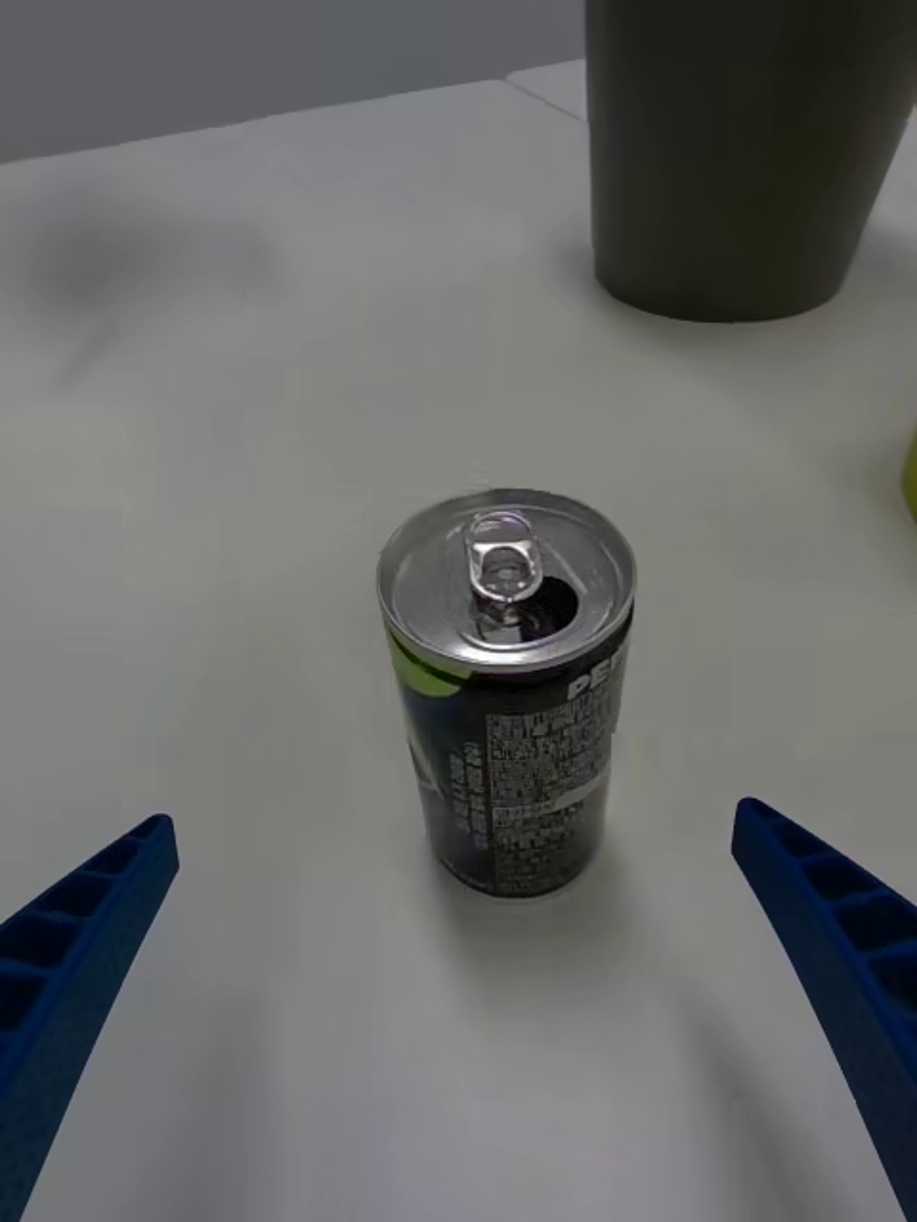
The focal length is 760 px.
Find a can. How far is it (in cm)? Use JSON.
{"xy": [507, 646], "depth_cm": 13.8}
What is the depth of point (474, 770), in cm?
15.9
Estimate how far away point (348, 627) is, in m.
0.275
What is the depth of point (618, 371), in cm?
39.8
